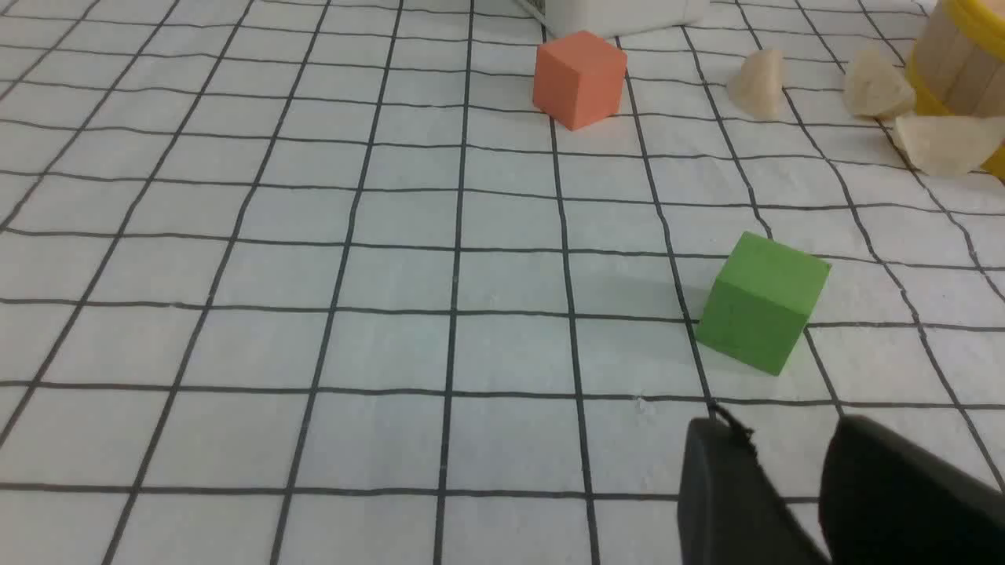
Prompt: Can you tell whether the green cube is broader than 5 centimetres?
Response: no

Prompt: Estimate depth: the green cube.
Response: In this image, the depth of the green cube is roughly 25.8 centimetres.

